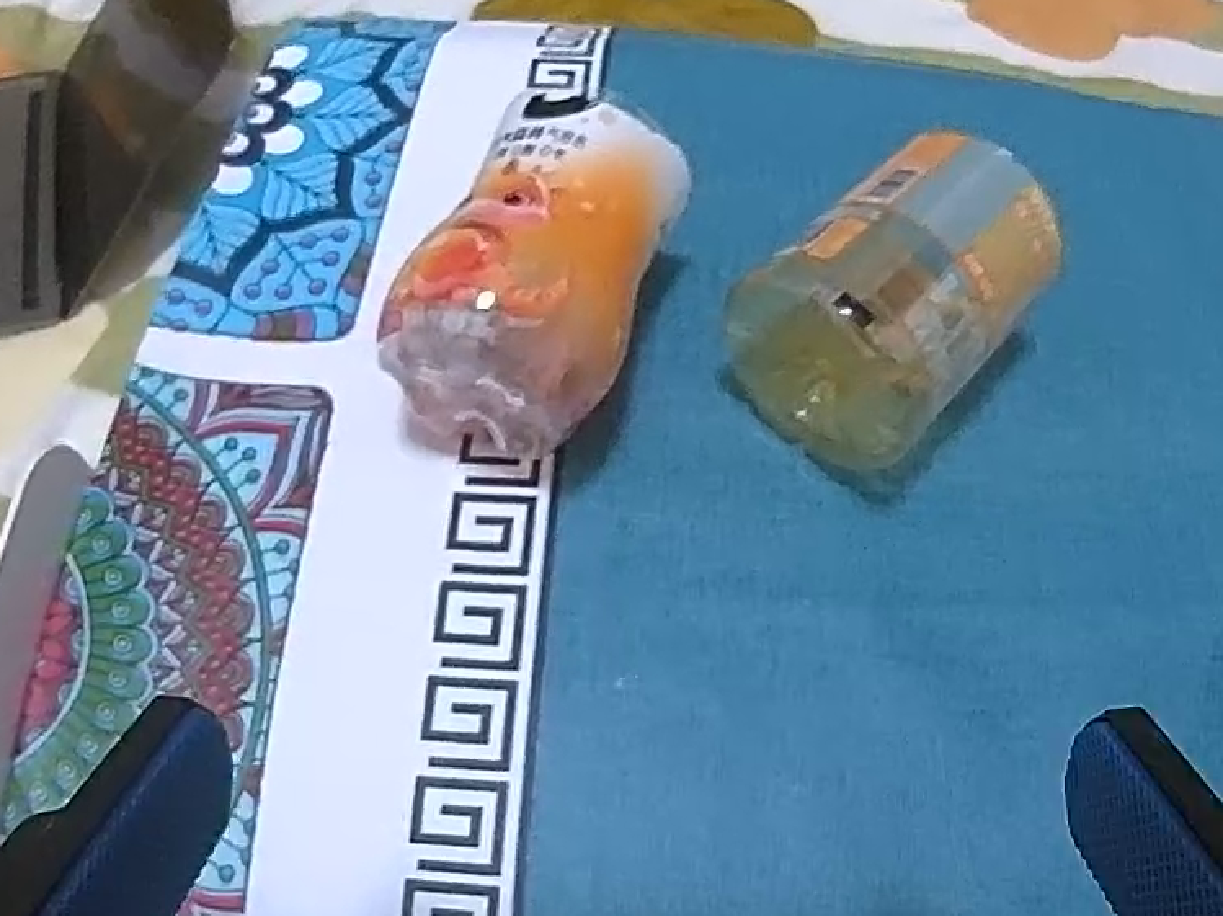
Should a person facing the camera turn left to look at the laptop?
No

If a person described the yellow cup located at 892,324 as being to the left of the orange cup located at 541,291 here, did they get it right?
No

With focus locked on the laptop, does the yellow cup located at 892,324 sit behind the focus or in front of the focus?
In front of the focus

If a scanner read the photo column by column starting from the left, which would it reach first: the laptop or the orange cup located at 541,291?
The laptop

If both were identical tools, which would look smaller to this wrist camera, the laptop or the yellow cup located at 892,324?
The laptop

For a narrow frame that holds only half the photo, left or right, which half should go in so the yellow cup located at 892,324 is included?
Right

